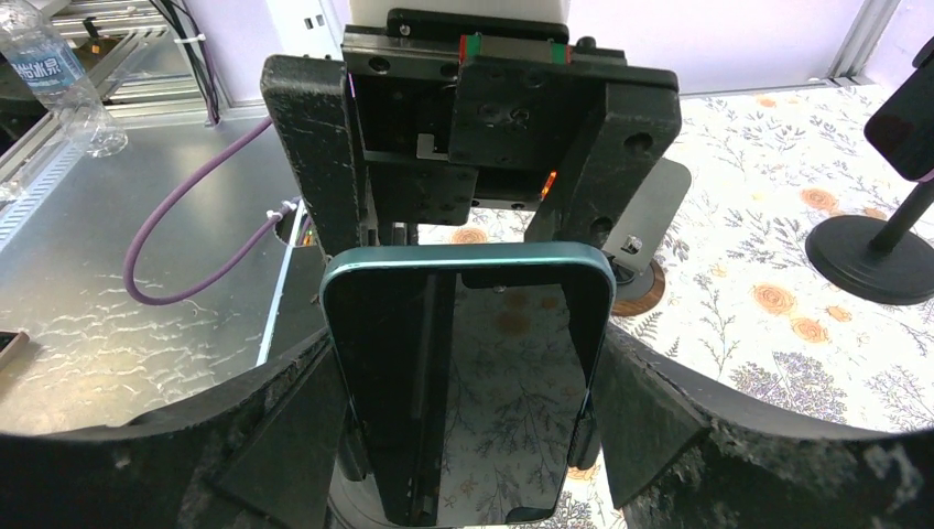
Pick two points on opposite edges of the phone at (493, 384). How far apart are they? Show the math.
True size ≈ 6.4 cm
Endpoints: (347, 388), (590, 382)
Size in pixels = √((590 − 347)² + (388 − 382)²) = 243 px
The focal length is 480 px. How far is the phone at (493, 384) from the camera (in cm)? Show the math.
Depth = focal length × true size ÷ size in pixels = 480 × 6.4 ÷ 243 = 12.6 cm
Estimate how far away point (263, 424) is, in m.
0.084
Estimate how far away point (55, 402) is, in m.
0.404
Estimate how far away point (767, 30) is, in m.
0.741
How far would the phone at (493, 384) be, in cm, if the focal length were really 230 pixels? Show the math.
Depth = focal length × true size ÷ size in pixels = 230 × 6.4 ÷ 243 = 6.1 cm
